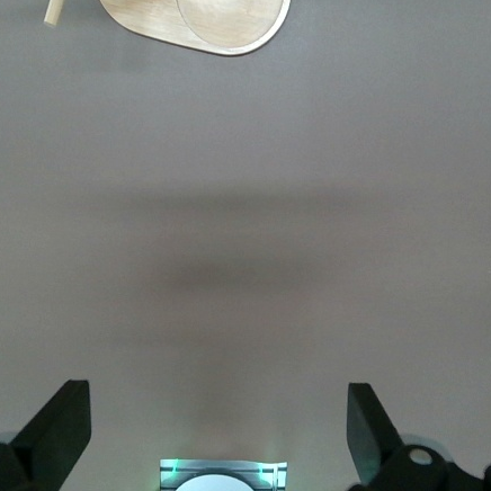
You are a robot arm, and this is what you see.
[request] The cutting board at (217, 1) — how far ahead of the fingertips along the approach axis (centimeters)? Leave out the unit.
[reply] 33.8
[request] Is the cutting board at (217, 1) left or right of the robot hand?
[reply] left
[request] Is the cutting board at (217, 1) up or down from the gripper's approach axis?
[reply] up
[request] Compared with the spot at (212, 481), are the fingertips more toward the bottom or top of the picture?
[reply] top
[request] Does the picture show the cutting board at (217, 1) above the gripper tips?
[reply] yes
